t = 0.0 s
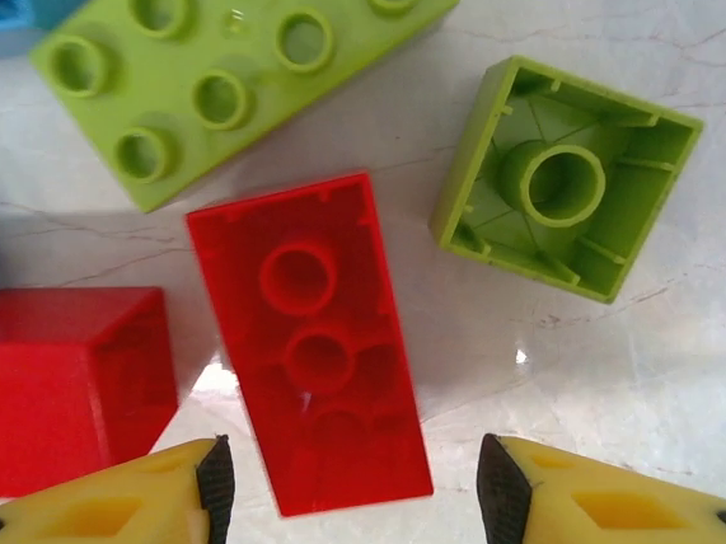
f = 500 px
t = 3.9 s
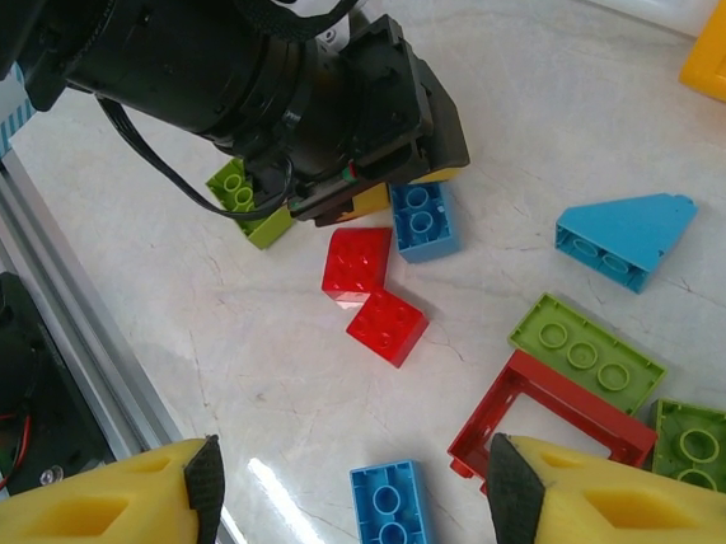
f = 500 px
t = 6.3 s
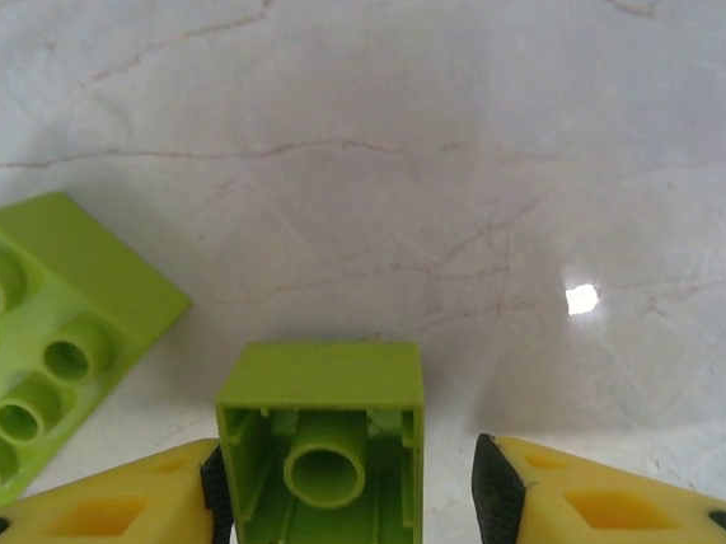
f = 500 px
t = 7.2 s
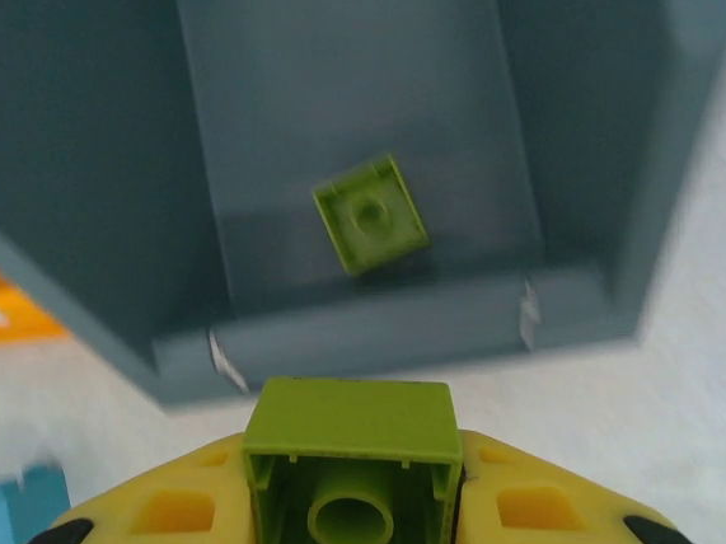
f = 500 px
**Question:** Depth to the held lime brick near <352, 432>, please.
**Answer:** 6.7 cm

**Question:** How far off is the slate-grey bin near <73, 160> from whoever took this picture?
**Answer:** 13.0 cm

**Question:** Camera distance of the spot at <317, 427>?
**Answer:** 6.8 cm

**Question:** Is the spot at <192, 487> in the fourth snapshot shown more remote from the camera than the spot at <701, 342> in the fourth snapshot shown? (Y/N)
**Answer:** N

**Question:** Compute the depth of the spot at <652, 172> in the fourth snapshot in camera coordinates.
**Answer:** 10.3 cm

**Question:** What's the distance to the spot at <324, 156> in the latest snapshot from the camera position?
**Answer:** 20.3 cm

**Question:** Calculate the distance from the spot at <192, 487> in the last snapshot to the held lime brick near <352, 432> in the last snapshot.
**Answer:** 2.4 cm

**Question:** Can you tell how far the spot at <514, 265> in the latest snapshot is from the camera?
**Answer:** 19.3 cm

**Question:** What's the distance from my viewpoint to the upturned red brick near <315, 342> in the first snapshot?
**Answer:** 9.4 cm

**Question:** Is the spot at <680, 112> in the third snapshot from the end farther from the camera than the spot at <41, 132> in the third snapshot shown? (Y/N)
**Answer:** Y

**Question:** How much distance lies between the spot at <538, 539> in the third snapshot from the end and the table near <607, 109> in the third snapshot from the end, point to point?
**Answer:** 28.7 cm

